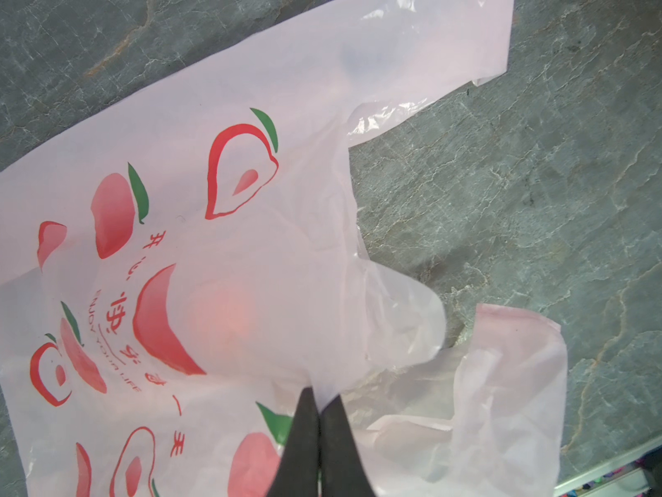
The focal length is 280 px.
Query: distance from point (346, 153) to point (604, 196), in cm?
Result: 25.0 cm.
Query: distance from point (413, 185) to point (617, 185), in cm?
Result: 19.6 cm.
Query: distance from point (384, 138) to point (158, 75), in cm?
Result: 22.2 cm.
